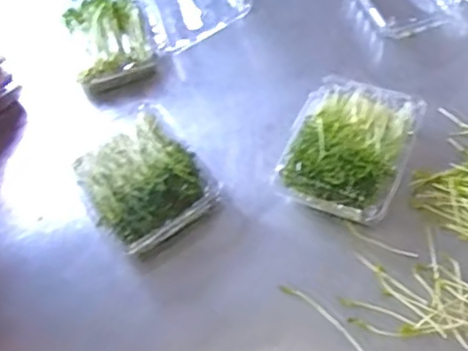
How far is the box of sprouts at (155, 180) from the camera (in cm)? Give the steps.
Edge pixels: (106, 137), (179, 232)
Physical size ≈ 13.6 cm
Size in pixels = √((179 - 106)² + (232 - 137)²) = 120 px
Focal length ≈ 600 px
Depth = focal length · physical size / size in pixels = 600 · 13.6 / 120 = 68.0 cm
